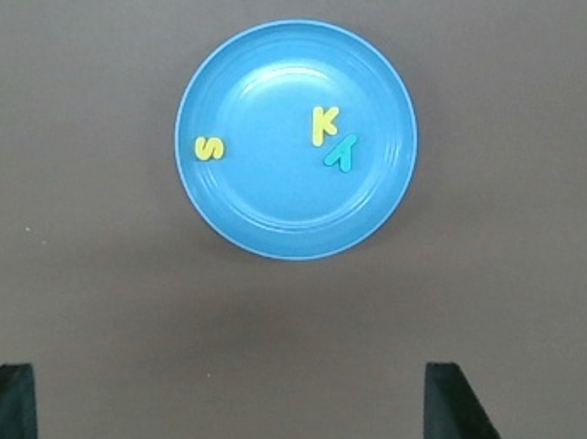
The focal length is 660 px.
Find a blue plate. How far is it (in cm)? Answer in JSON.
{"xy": [296, 119], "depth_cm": 55.5}
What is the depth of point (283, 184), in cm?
55.8
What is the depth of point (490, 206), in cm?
57.0
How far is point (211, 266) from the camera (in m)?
0.570
